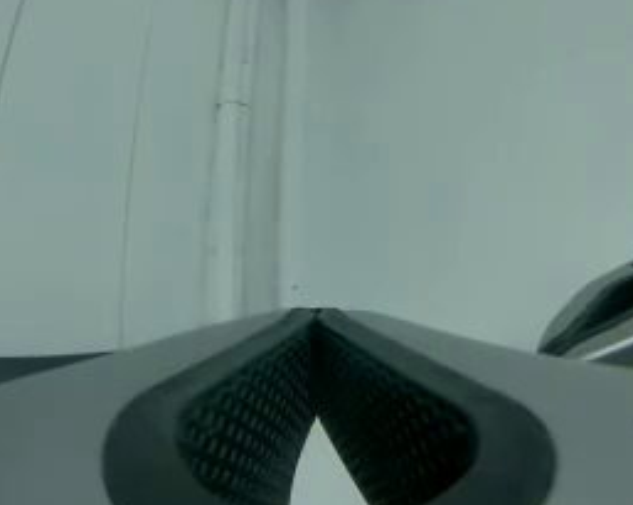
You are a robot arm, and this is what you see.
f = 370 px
Which is farther out, the surface at [190, 62] or the surface at [348, 434]?
The surface at [190, 62].
Please identify which of the surface at [543, 210] and the surface at [621, 348] is nearest the camera.
The surface at [621, 348].
Looking at this photo, what's the depth of the surface at [23, 178] in centimetres?
61.8 cm.
Guess how far the surface at [353, 348] is from the lens. Measure in centimetres.
9.4 cm.
